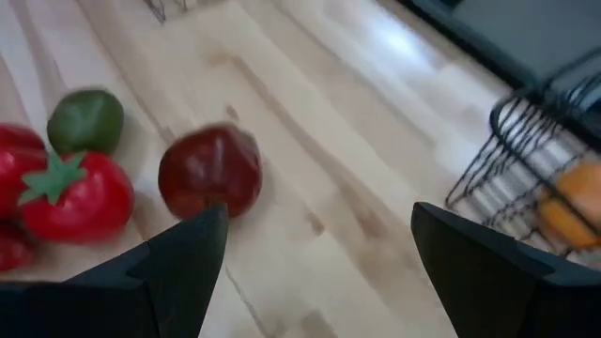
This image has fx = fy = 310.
Prompt: If you cut the picture in two and binned the half without the red tomato at pixel 15,249, which half, right or left, did you bin?
A) right B) left
Response: A) right

Prompt: Would at least one of these be false in the camera view: 'the red tomato at pixel 15,249 is left of the gripper', 'the gripper is right of the red tomato at pixel 15,249'?
A) no B) yes
Response: A) no

